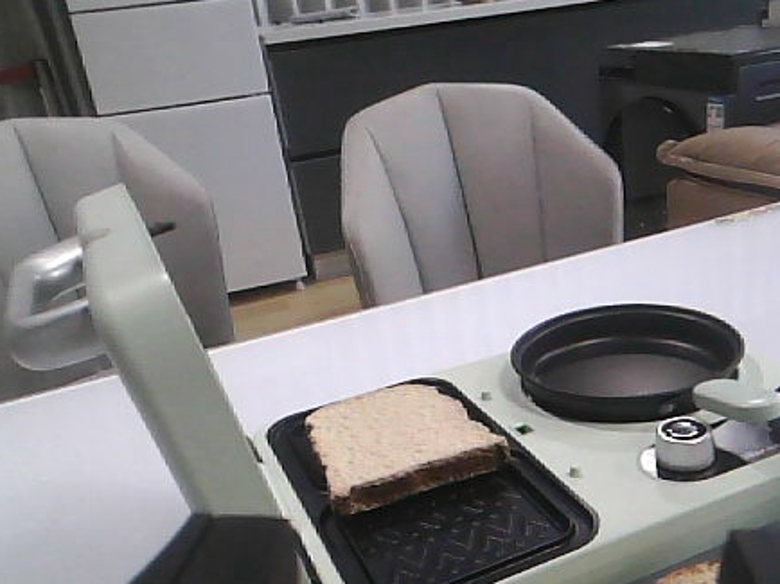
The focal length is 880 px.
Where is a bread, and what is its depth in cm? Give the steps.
Pixel: (392, 442)
Endpoints: (324, 465), (471, 418)
Apparent span = sqrt((471 - 324)^2 + (465 - 418)^2) = 154 px
Actual span ≈ 9.5 cm
Distance from the camera = focal length * actual span / apparent span = 880 * 9.5 / 154 = 54.3 cm
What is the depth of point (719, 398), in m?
0.51
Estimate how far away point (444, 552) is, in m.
0.47
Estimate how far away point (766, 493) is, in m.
0.50
